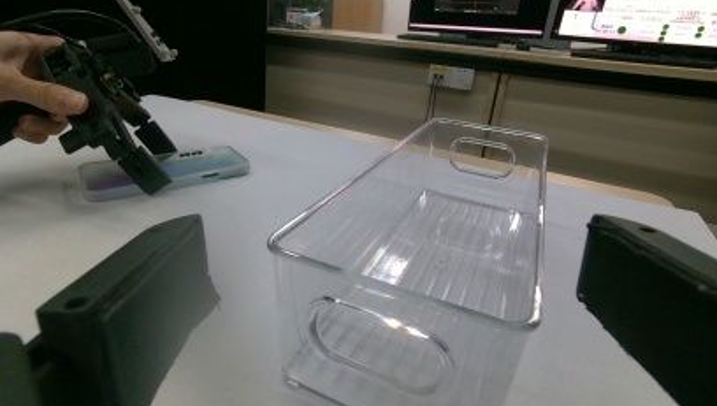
Input: Where along the depth axis is the bin at (426, 255), counting from the camera?
Output: 28.2 centimeters
Input: Which sits further from the lens, the spot at pixel (716, 115) or the phone case at (195, 166)?
Output: the spot at pixel (716, 115)
Input: Looking at this photo, what's the depth of the spot at pixel (630, 18)?
Output: 141.3 centimeters
Input: camera to the spot at pixel (550, 166) distance pls
Output: 146.8 centimeters
Input: What distance is the spot at pixel (408, 262) from the camera at?
Output: 27.3 centimeters
Input: Depth reading at the spot at pixel (236, 229)?
Output: 29.7 centimeters
Input: Please compute the straight-line distance between the phone case at (195, 166) and the spot at pixel (630, 18).
Output: 169.4 centimeters
